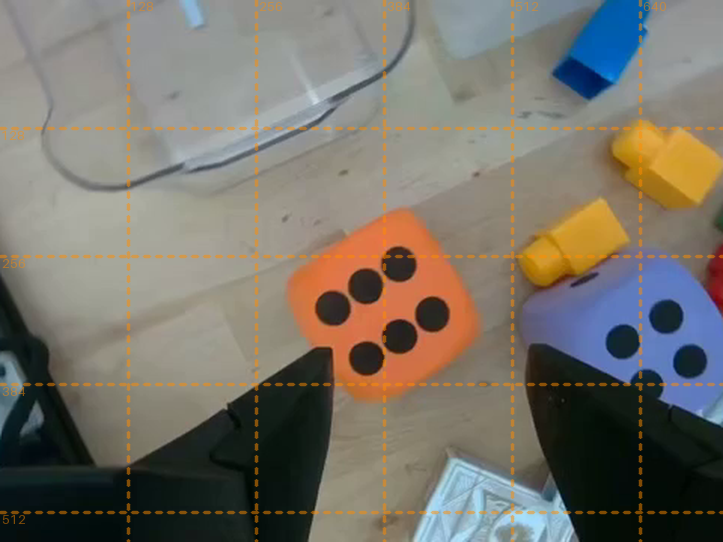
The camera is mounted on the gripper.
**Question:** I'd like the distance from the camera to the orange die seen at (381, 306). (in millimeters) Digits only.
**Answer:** 235

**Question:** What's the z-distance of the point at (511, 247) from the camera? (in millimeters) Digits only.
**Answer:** 306

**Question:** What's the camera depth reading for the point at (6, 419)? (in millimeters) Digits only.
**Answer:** 275

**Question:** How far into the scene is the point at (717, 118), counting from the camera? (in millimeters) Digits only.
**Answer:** 290

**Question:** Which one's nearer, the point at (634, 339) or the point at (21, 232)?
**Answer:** point at (634, 339)

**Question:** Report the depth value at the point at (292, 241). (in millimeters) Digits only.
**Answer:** 316

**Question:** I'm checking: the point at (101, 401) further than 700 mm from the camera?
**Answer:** No

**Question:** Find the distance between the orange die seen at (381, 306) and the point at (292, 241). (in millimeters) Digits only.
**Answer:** 104

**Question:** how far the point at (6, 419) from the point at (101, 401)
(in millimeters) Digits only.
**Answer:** 58

